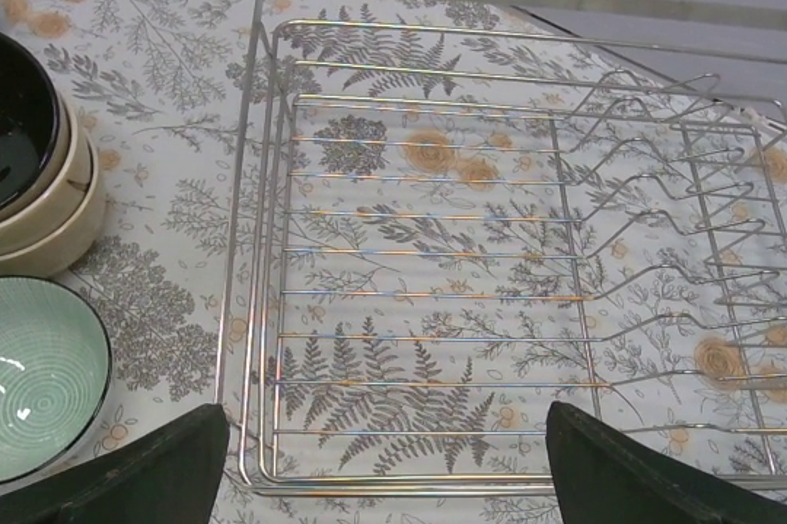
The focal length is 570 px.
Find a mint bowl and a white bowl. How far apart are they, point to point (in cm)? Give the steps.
Mint bowl: pixel (16, 345), depth ≈ 32.3 cm
White bowl: pixel (45, 258), depth ≈ 32.3 cm
Offset in the image plane ≈ 5.2 cm
Depth offset = 32.3 − 32.3 = 0.0 cm
Total distance = √(offset in the image plane² + depth offset²) = √(5.2² + 0.0²) = 5.2 cm
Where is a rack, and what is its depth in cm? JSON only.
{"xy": [372, 227], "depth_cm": 40.9}
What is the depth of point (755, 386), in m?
0.393
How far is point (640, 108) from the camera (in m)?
0.481
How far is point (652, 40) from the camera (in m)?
0.502
